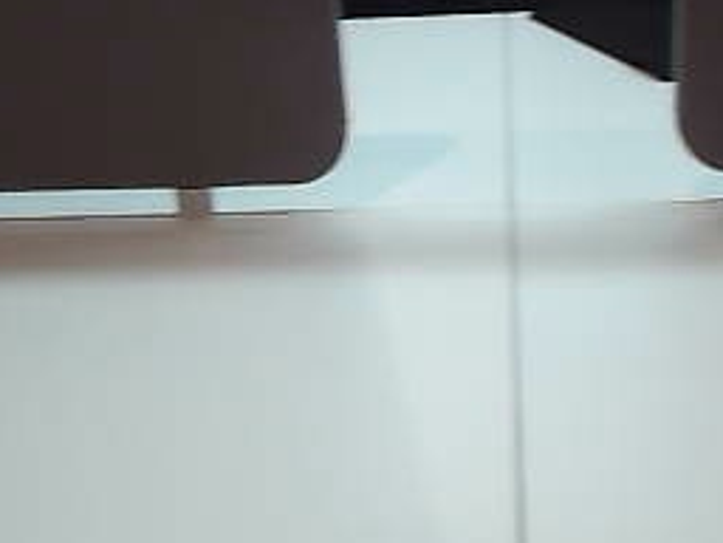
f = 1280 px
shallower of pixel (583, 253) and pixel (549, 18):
Pixel (583, 253).
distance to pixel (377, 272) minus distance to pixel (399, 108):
-37.8 cm.
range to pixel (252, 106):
79.8 cm.
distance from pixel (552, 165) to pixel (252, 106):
22.6 cm.
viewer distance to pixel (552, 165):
90.3 cm.
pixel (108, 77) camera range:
79.6 cm.
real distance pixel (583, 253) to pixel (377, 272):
11.9 cm.
